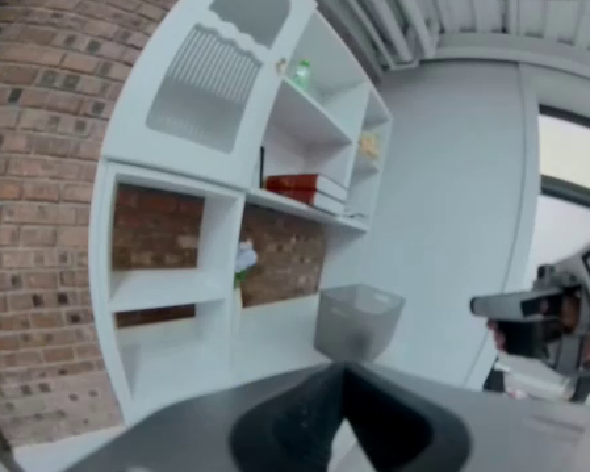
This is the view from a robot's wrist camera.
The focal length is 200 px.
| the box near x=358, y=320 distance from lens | 54.7cm. |
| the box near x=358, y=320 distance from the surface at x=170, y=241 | 66.7cm. |
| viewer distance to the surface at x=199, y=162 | 38.2cm. |
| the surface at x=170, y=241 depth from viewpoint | 64.8cm. |
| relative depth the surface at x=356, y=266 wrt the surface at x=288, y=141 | 16.1cm. |
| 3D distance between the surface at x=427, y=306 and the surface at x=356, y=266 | 52.5cm. |
